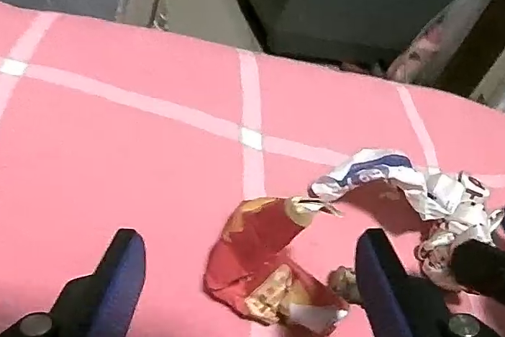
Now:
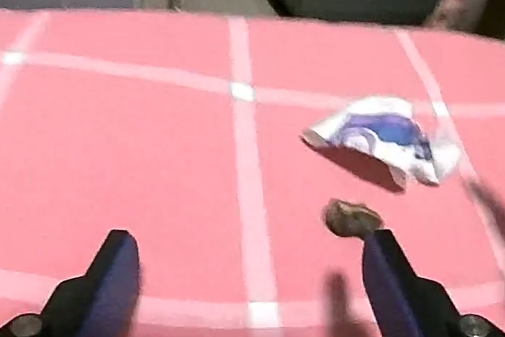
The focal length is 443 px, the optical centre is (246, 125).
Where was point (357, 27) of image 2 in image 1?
[360, 79]
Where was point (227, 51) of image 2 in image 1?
[238, 92]
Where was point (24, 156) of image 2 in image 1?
[24, 189]
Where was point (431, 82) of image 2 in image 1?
[428, 146]
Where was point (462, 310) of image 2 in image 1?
out of view
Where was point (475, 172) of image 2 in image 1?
hidden
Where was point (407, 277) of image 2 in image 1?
on the gripper
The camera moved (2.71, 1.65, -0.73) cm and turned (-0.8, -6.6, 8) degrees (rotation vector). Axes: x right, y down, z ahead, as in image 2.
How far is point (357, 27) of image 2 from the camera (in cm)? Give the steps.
In image 1: (360, 79)
Lens distortion: small
With the camera's turn undone = (360, 79) rotated by (0.8, 6.6, -8) degrees = (408, 51)
Disparity in x = 408 - 357 = 51 px
Pixels from centre = 408 - 246 = 162 px
Depth = (focal length * move right - pixels from centre * move ahead) / disparity = (443 * 2.71 - 162 * (-0.73)) / 51 = (1200.53 - (-118.26)) / 51 = 1318.79 / 51 = 25.9 cm
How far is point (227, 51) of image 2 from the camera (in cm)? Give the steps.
In image 1: (238, 92)
Lens distortion: small
With the camera's turn undone = (238, 92) rotated by (0.8, 6.6, -8) degrees = (284, 84)
Disparity in x = 284 - 227 = 57 px
Pixels from centre = 284 - 246 = 38 px
Depth = (focal length * move right - pixels from centre * move ahead) / disparity = (443 * 2.71 - 38 * (-0.73)) / 57 = (1200.53 - (-27.74)) / 57 = 1228.27 / 57 = 21.5 cm
